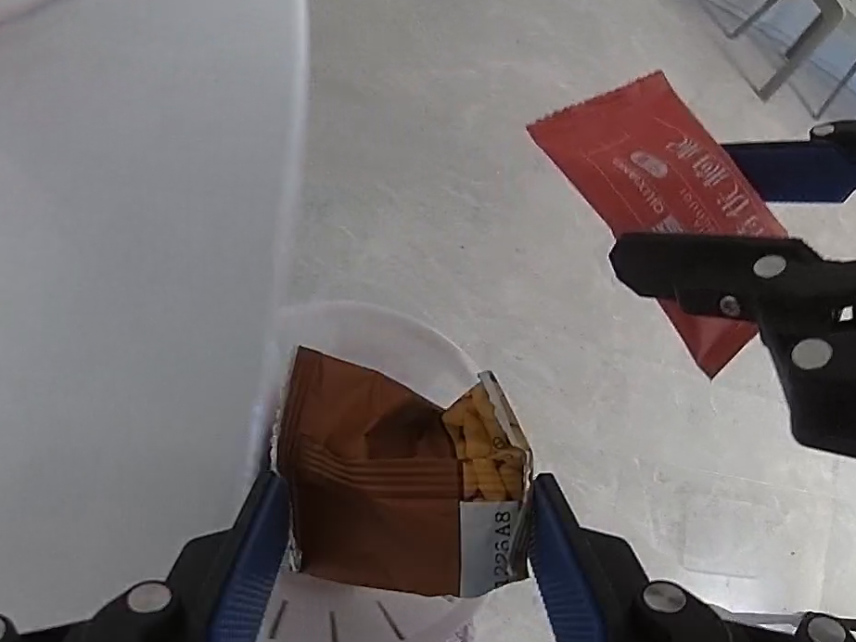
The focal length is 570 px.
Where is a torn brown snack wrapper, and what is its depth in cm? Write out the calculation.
Pixel: (390, 506)
Opposite edges: (390, 589), (418, 394)
Span in the image = √((418 − 390)² + (589 − 394)²) = 197 px
Actual span ≈ 4.4 cm
Depth = focal length × actual span ÷ span in the image = 570 × 4.4 ÷ 197 = 12.7 cm
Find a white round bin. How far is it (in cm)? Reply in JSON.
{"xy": [323, 627], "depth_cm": 39.2}
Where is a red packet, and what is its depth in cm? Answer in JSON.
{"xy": [632, 150], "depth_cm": 14.4}
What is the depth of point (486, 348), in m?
0.963
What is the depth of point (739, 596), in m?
0.919
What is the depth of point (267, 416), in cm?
15.2
